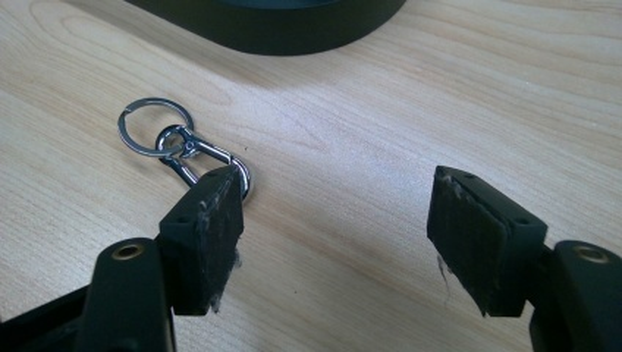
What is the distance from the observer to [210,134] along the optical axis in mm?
144

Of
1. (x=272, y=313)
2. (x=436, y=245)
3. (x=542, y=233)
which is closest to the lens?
(x=542, y=233)

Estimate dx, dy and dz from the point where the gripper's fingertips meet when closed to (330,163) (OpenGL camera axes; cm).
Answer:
(0.0, 1.2, -2.7)

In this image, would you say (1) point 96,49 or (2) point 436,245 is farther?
(1) point 96,49

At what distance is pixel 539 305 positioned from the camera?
67mm

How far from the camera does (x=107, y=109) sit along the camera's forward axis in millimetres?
148

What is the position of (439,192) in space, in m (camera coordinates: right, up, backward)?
(0.039, -0.005, -0.095)

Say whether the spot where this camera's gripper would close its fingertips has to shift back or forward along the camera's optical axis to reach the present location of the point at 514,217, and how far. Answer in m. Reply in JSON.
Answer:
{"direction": "back", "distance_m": 0.044}

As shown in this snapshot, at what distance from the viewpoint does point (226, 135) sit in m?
0.144

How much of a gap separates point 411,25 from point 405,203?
9.3 cm

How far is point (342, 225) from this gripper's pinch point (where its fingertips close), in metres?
0.024

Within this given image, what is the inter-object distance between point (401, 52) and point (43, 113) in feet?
0.567

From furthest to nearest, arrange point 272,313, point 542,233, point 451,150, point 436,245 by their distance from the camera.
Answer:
point 451,150
point 272,313
point 436,245
point 542,233

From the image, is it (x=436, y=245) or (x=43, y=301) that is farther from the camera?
(x=43, y=301)

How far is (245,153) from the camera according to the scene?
14.1cm

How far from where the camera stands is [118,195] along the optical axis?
135 millimetres

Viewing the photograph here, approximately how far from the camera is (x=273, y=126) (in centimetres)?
14.5

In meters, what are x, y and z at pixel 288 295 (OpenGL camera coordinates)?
(-0.009, -0.046, -0.123)

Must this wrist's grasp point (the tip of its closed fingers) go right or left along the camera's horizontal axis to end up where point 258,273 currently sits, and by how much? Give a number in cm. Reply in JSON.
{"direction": "left", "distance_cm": 2.9}

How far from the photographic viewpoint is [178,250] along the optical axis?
0.221ft

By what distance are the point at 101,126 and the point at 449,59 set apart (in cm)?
16.8

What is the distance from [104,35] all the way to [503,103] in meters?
0.199

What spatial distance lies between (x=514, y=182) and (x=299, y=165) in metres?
0.093

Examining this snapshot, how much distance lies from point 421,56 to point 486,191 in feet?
0.324

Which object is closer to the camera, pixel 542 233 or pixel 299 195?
pixel 542 233

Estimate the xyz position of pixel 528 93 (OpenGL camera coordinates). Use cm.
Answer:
(10.3, 3.9, -15.0)

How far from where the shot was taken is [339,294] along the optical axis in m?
0.123
